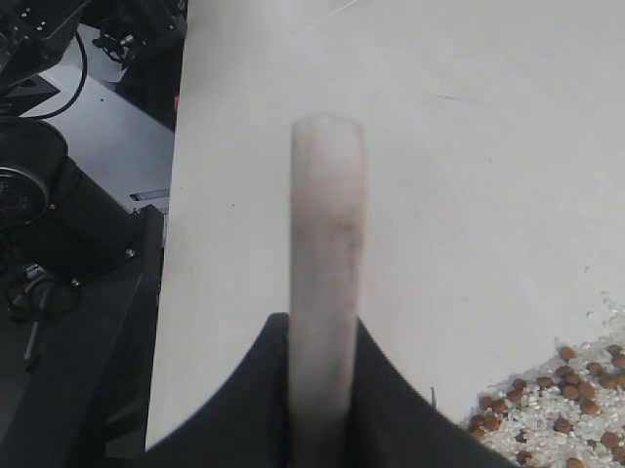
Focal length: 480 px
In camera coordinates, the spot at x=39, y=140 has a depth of 45.1 centimetres.
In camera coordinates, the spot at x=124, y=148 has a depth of 139.1 centimetres.
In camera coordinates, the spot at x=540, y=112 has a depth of 41.6 centimetres.
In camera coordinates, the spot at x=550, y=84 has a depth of 43.4 centimetres.
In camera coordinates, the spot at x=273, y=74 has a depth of 72.2 centimetres.
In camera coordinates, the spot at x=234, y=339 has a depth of 39.9 centimetres.
